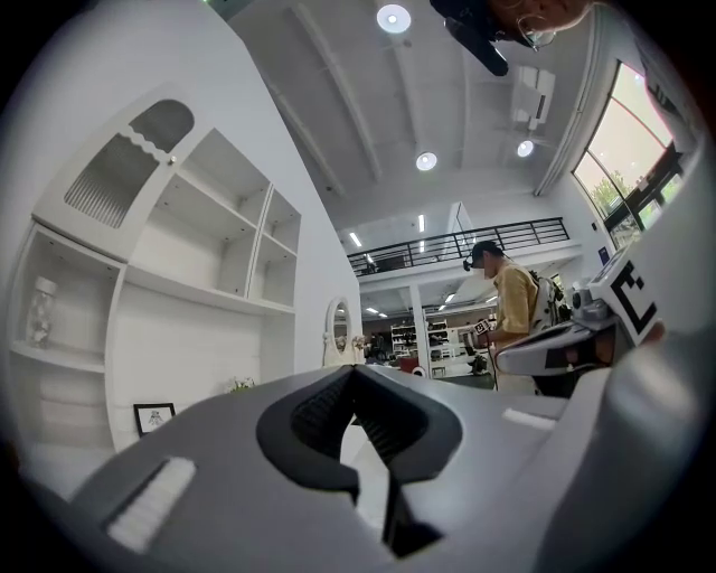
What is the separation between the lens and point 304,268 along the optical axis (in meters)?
1.392

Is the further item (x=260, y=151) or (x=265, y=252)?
(x=260, y=151)

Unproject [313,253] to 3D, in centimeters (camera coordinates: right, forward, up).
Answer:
(-39.5, 158.4, 29.1)

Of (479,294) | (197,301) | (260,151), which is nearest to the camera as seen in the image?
(197,301)

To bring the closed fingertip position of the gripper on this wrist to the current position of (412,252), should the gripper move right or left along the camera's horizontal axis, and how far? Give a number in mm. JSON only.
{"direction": "right", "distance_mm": 1675}

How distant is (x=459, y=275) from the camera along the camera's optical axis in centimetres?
396.6

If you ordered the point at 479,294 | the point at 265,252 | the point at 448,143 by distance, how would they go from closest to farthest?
the point at 265,252
the point at 448,143
the point at 479,294

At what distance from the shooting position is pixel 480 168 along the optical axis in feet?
14.217

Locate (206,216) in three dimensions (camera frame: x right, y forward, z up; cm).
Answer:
(-58.9, 51.6, 26.7)

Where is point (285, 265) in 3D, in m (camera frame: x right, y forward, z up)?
(-0.388, 0.908, 0.101)

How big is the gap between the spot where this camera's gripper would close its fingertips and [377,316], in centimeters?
662.0

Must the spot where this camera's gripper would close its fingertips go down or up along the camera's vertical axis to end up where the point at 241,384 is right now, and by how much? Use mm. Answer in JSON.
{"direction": "down", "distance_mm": 353}

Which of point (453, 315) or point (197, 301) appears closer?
point (197, 301)

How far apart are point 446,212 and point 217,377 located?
6469mm

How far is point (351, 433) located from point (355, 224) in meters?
5.701

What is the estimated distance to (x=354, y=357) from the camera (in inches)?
76.71

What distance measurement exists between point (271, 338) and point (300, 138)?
17.217ft

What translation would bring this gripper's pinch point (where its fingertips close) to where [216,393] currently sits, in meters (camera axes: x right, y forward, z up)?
(-0.607, 0.421, -0.423)

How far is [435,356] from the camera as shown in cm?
486.4

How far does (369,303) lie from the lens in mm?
6201

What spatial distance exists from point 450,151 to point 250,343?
6464mm

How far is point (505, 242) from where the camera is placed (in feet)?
12.704

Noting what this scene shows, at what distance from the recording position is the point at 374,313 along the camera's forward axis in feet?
21.061

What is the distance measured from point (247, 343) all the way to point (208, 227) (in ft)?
1.927

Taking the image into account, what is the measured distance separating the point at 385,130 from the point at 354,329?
5.169 meters

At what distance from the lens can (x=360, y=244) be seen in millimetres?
5960

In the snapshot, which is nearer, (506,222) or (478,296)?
(506,222)
